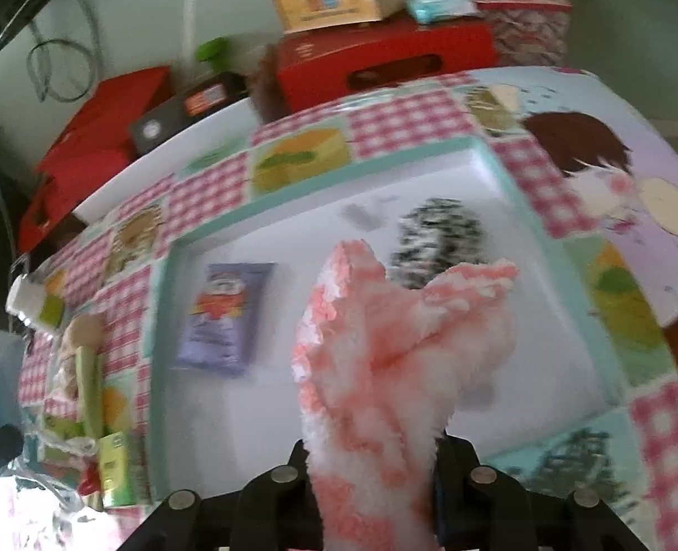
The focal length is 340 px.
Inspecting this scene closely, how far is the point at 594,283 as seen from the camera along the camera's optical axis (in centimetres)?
18.2

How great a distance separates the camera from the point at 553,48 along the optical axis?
0.443 meters

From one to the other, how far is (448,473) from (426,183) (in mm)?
243

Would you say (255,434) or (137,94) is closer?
(255,434)

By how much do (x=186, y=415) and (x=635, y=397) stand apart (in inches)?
12.23

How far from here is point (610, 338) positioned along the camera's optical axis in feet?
0.524

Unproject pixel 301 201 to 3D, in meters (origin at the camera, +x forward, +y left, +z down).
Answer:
(0.292, 0.033, -0.065)

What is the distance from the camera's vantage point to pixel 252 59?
0.628m

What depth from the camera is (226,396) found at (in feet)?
0.746

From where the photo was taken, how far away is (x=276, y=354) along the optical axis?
0.231 metres

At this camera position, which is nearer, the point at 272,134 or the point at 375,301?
the point at 375,301

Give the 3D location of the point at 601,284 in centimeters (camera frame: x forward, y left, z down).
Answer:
(17.9, -17.3, 0.1)

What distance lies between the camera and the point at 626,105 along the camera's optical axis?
0.261 meters

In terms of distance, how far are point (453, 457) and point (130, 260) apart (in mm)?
421

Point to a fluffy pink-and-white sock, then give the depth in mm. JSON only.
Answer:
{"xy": [401, 367], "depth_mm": 102}

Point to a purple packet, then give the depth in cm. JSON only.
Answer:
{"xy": [223, 320], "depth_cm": 24.2}

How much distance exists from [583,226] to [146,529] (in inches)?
11.40

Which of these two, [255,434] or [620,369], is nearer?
[620,369]

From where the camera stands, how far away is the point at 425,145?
26.2 centimetres
